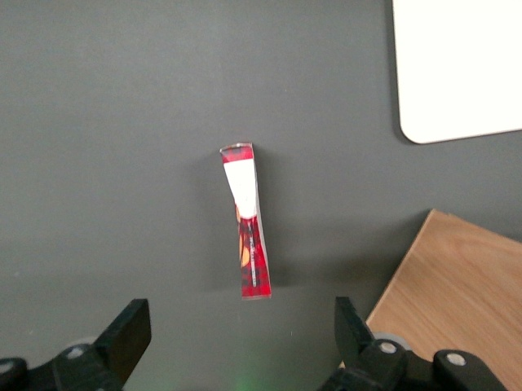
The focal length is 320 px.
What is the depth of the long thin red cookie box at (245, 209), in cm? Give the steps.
True span ≈ 21.0 cm
Edge pixels: (235, 144), (259, 297)
Span in the image = √((259 - 235)² + (297 - 144)²) = 155 px
Distance = focal length · true span / span in the image = 320 · 21.0 / 155 = 43.4 cm
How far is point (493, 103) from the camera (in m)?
0.479
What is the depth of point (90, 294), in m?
0.550
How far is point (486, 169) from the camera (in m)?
0.502
